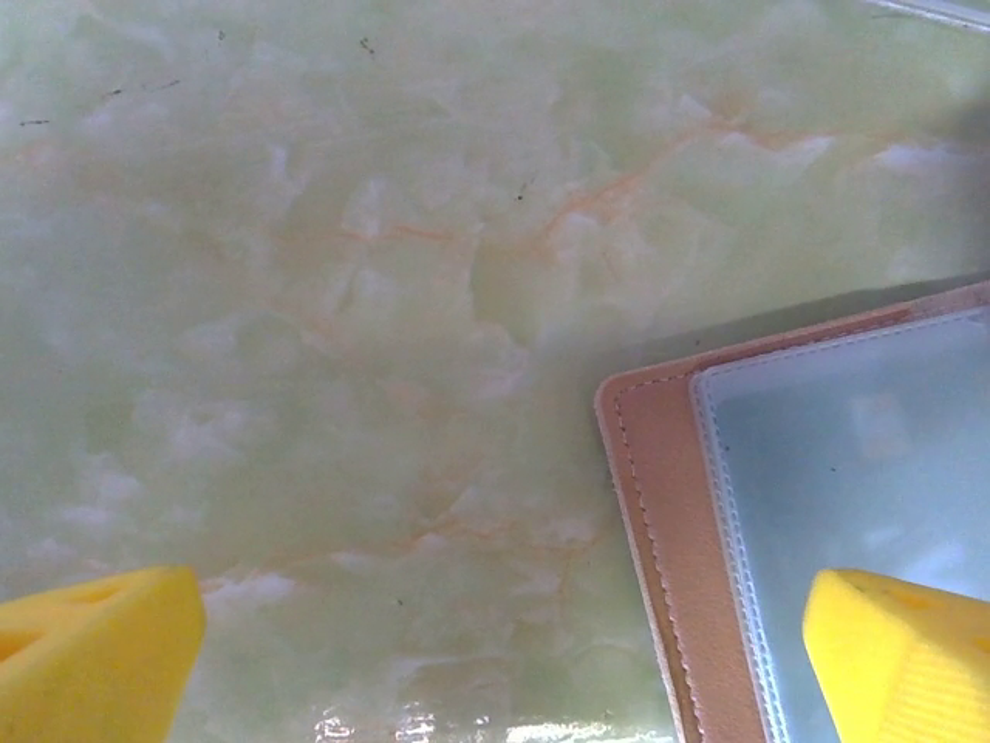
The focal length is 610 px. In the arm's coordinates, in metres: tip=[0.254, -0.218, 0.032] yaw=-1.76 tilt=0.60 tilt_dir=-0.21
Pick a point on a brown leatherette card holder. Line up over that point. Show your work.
Brown leatherette card holder: at (644, 406)
Going straight down, the gripper lands at: (500, 538)
Gap right in the image ~ 0.026 m
Gap up in the image ~ 0.025 m
Image right, in the arm's axes = (cos(yaw), sin(yaw)) = (cos(-1.76), sin(-1.76)) = (-0.188, -0.982)
Image up, in the arm's axes = (-sin(yaw), cos(yaw)) = (0.982, -0.188)
Move = gap right * image right + gap up * image up = 0.026 * (-0.188, -0.982) + 0.025 * (0.982, -0.188) = (0.020, -0.030) m
Goal = tip + move = (0.254, -0.218) + (0.020, -0.030) = (0.274, -0.248) m
Length of the move = sqrt(0.020**2 + (-0.030)**2) = 0.036 m
Already lined up (within 0.02 m)? 0.036 >= 0.02, so no
